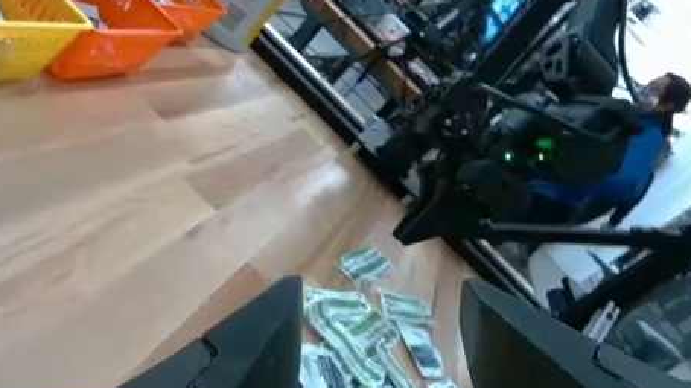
How far from the camera would you say the surface at 309,309 is? [cm] Format: JSON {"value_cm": 36.7}
which is deeper the surface at 510,198 or the surface at 31,317
Format: JSON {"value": "surface at 510,198"}
Q: distance between the surface at 171,305 and the surface at 31,317? [cm] Format: JSON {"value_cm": 7.8}
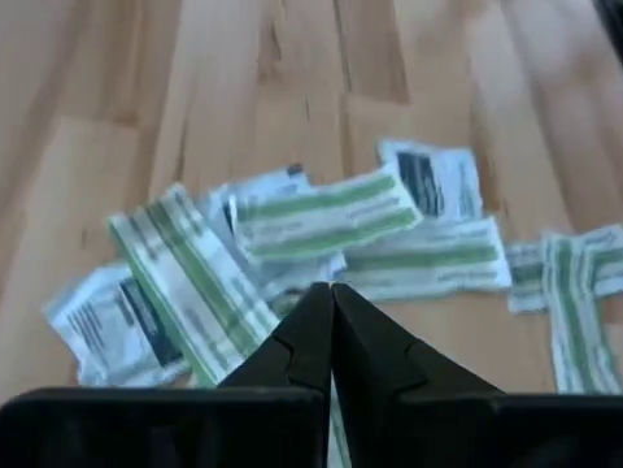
How far from the camera would you say the surface at 255,150 is? [cm] Format: JSON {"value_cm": 20.1}
which is deeper the surface at 222,250 or the surface at 344,64
Format: JSON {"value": "surface at 344,64"}
Q: distance between the surface at 222,250 and the surface at 70,300? [cm] Format: JSON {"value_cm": 5.8}
